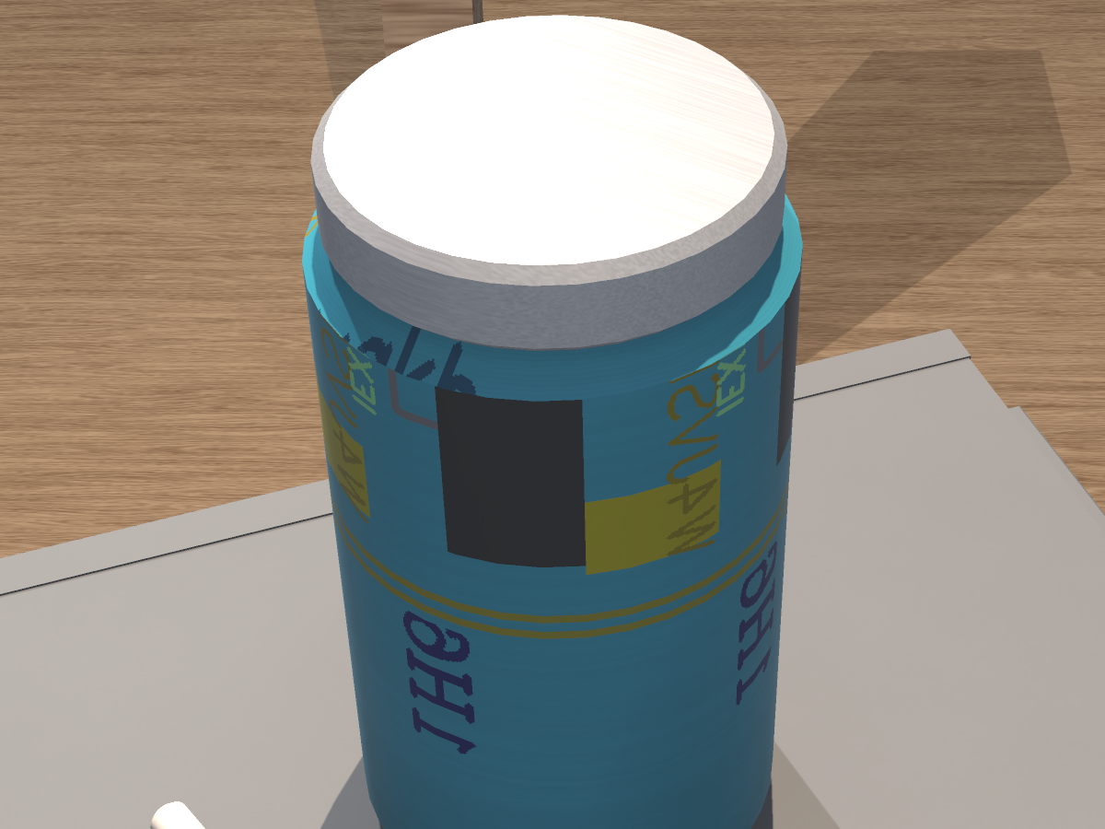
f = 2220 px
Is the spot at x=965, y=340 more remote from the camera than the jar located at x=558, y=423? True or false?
True

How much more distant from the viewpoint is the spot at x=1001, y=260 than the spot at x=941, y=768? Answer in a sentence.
The spot at x=1001, y=260 sits 91.0 in further back.

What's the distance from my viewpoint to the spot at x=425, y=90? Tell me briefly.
Maybe 13.3 in.

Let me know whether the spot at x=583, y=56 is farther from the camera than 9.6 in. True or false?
True

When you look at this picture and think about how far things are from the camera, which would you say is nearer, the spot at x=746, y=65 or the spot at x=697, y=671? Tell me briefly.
The spot at x=697, y=671.

